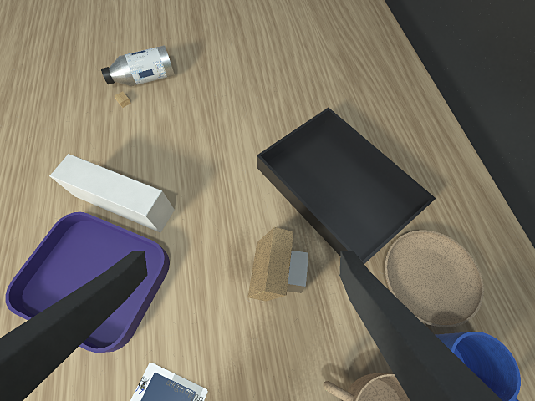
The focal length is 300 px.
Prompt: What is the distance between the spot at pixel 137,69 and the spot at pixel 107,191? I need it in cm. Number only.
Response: 28

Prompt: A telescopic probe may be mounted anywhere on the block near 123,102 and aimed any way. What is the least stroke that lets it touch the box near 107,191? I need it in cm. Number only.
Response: 16

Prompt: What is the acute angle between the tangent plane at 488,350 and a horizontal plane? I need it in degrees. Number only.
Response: 90

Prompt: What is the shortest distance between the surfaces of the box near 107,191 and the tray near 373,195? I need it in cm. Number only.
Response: 16

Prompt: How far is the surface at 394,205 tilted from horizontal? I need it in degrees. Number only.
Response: 0

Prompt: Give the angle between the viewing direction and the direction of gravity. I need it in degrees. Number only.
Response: 26

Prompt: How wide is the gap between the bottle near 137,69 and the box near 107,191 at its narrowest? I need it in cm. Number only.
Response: 19

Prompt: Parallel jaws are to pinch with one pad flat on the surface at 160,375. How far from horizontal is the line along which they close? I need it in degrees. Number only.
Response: 90

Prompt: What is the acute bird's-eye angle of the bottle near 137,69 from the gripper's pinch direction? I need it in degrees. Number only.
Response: 22

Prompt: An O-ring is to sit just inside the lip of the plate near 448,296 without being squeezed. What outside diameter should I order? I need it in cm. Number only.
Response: 13

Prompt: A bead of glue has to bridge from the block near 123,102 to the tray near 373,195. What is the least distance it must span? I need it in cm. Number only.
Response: 29

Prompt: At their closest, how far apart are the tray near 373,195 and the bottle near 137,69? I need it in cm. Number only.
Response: 27

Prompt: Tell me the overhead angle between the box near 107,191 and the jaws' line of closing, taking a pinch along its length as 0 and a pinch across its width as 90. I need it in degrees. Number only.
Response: 22

